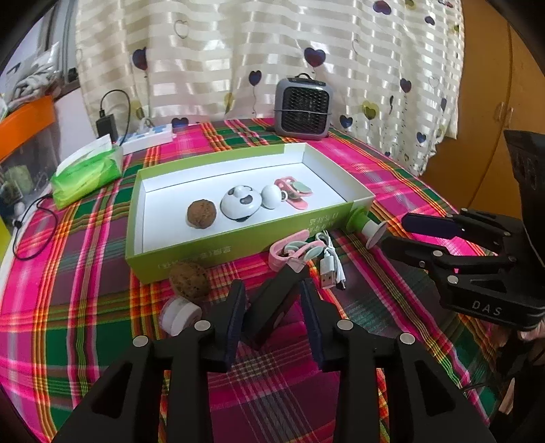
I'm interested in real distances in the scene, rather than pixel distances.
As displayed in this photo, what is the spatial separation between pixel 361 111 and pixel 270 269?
692 millimetres

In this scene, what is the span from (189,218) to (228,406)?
0.16m

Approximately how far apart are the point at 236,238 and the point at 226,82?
46.7 cm

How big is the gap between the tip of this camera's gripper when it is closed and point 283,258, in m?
0.03

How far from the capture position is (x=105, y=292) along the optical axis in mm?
134

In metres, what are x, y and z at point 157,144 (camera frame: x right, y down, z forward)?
(-0.241, -0.182, 0.364)

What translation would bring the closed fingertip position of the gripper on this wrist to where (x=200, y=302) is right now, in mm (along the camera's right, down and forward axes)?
(-53, 18, 11)

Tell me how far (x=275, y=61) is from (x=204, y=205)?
0.48m

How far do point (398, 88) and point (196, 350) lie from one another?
97.0 cm

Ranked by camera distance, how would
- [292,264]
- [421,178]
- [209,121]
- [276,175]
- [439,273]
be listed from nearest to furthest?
[439,273] < [292,264] < [276,175] < [209,121] < [421,178]

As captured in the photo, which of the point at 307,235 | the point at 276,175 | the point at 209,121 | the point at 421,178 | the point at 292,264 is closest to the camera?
the point at 292,264

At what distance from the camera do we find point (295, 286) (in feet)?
0.44

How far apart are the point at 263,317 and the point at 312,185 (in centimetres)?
19.9

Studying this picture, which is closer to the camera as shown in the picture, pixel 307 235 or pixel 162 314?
pixel 162 314

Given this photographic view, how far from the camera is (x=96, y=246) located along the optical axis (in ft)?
0.55

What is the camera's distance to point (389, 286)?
16.5 cm

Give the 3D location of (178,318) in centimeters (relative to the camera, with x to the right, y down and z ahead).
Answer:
(-5.6, 5.3, 11.0)

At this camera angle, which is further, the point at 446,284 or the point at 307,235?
the point at 307,235

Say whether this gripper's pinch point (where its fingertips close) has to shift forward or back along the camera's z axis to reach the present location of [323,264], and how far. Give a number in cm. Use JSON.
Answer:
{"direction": "forward", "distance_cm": 4.0}

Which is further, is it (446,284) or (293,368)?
(293,368)

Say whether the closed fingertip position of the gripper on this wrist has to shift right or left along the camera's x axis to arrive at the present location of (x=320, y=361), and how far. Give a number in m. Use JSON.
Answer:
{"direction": "right", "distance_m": 0.018}

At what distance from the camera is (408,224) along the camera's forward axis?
16.6cm

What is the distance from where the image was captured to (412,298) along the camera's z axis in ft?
0.51

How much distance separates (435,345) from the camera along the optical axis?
11.8 centimetres

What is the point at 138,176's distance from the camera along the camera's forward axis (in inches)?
8.25

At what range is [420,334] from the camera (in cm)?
12.8

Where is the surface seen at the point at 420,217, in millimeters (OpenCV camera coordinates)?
(133, -13, 155)
